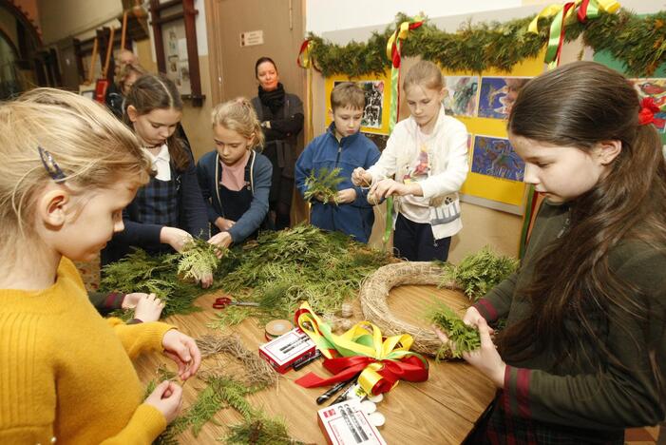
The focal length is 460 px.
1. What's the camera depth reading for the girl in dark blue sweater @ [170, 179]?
159.5 centimetres
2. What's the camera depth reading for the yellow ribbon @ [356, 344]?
101.2 centimetres
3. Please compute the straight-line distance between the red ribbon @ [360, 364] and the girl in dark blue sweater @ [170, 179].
98.4 centimetres
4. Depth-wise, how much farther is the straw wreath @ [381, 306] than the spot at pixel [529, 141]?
30.2 centimetres
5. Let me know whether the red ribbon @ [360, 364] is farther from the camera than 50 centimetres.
Yep
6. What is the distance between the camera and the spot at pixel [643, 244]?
75.2 centimetres
